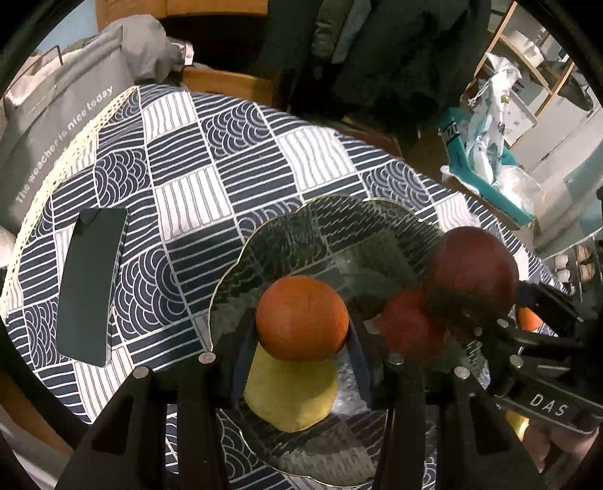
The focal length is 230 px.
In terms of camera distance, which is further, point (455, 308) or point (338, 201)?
point (338, 201)

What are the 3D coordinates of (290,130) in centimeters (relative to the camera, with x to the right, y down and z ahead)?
(-1.0, -13.9, 23.4)

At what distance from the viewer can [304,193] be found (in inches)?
8.99

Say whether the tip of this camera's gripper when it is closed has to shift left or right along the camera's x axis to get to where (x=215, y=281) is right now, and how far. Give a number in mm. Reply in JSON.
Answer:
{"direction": "left", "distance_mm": 74}

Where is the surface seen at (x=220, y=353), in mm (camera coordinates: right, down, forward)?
(-29, 37, 77)

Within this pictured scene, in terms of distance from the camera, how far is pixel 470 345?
0.190 meters

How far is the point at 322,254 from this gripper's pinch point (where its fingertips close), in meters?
0.098

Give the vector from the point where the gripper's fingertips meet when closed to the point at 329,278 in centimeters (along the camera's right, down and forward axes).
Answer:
(2.8, -1.2, 8.4)

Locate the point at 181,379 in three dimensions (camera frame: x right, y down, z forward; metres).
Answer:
(-0.039, 0.041, 0.061)

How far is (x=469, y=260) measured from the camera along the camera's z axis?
0.334ft

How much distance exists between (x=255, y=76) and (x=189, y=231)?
1.902 ft

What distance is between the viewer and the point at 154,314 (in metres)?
0.166

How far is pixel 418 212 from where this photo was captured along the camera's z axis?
0.790 ft

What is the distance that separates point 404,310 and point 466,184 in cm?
40.7

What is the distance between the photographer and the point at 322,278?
0.214 metres

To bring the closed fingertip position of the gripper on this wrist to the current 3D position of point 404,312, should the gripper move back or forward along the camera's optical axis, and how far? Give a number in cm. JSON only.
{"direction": "forward", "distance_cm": 2.9}

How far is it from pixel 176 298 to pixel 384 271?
19.9 centimetres

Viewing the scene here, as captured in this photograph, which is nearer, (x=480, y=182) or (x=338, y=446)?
(x=338, y=446)

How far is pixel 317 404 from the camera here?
0.119 meters

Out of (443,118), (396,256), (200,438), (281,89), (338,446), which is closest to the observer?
(200,438)

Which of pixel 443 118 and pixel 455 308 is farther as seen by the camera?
pixel 443 118

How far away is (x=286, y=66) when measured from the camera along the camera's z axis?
0.372 meters

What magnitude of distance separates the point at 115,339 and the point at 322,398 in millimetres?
180

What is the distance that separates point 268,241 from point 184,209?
9.1 centimetres

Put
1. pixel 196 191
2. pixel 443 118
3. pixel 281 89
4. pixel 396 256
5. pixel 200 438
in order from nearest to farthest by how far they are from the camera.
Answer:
pixel 200 438, pixel 196 191, pixel 396 256, pixel 443 118, pixel 281 89

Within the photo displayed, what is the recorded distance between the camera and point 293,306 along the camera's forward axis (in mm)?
98

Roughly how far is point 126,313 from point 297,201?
0.642 ft
